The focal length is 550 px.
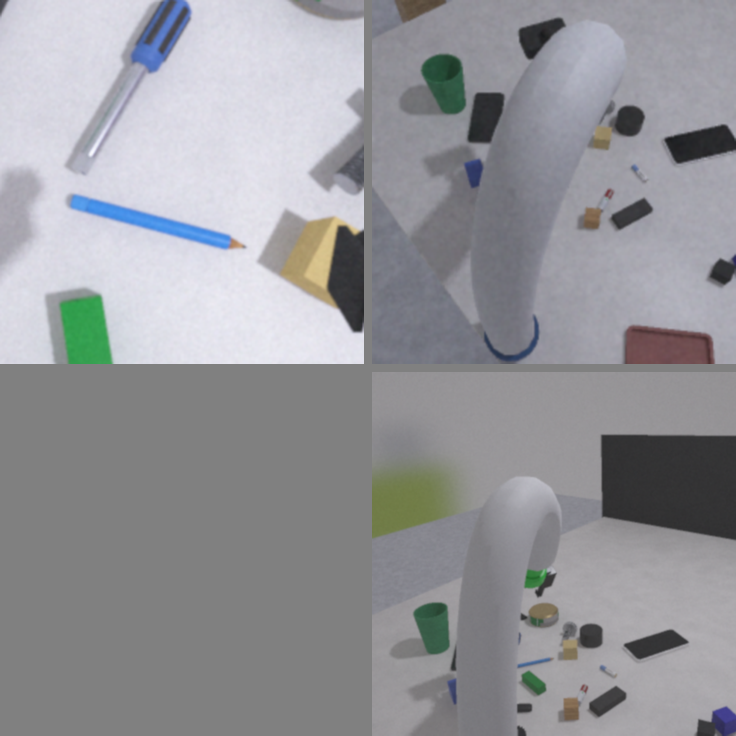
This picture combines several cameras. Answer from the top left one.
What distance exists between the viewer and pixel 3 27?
30.7cm

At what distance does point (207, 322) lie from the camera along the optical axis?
0.995ft

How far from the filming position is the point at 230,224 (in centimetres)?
31.3

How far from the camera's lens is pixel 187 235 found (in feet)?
0.985
